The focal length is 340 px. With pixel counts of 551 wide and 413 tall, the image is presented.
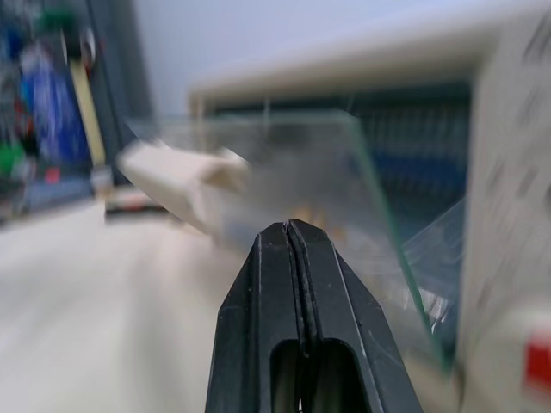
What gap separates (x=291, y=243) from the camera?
0.079m

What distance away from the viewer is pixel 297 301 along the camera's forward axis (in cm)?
6.5

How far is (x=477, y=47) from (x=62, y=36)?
117.1cm

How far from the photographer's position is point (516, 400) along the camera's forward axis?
12.4 cm

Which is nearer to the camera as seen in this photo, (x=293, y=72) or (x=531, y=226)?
(x=531, y=226)

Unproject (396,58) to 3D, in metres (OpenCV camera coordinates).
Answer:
(0.055, -0.065, 0.149)

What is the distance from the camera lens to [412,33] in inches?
5.55

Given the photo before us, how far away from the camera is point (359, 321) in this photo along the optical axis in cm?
6.1

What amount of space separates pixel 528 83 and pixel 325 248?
0.083m

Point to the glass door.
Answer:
(344,188)

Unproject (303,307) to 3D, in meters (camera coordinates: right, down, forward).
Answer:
(0.006, 0.019, 0.063)

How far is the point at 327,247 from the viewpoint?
0.076m

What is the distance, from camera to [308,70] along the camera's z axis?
0.639ft

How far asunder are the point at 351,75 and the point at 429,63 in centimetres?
4.4

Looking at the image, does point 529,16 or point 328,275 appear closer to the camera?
point 328,275

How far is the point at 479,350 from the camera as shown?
134mm

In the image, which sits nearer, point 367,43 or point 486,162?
point 486,162

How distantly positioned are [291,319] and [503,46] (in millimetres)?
105
